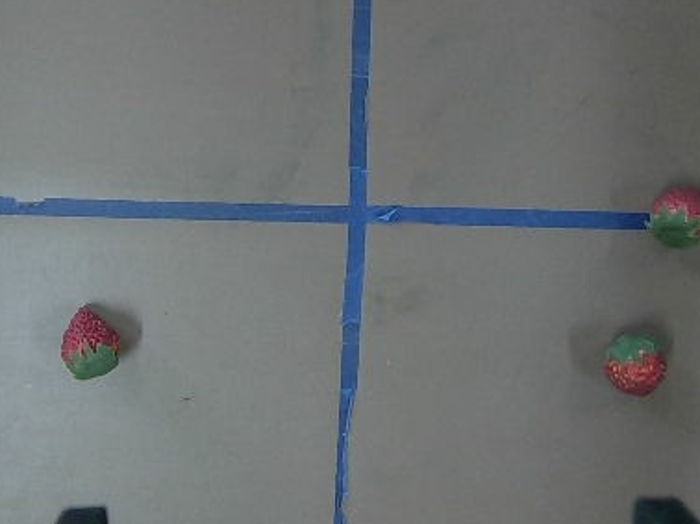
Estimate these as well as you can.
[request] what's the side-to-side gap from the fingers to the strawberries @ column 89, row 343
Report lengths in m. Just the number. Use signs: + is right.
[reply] -0.127
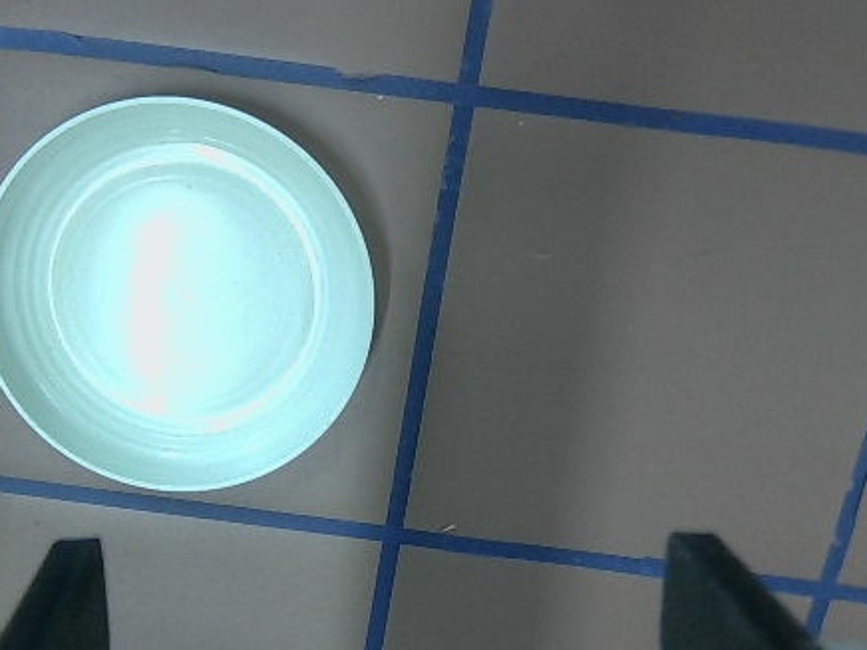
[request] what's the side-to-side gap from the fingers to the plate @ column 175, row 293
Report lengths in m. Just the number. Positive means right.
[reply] -0.090
